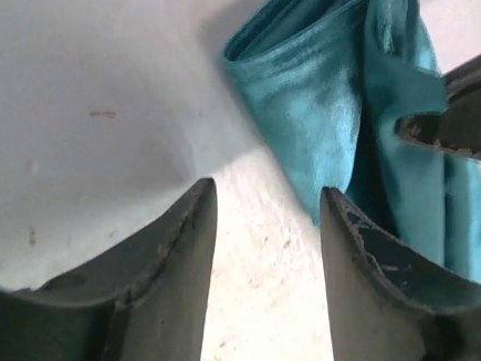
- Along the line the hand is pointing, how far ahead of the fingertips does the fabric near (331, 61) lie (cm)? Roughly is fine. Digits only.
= 4
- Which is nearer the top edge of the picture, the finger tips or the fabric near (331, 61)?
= the fabric near (331, 61)
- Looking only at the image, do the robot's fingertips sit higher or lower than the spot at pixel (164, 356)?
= higher
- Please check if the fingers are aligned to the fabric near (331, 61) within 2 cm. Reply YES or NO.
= NO
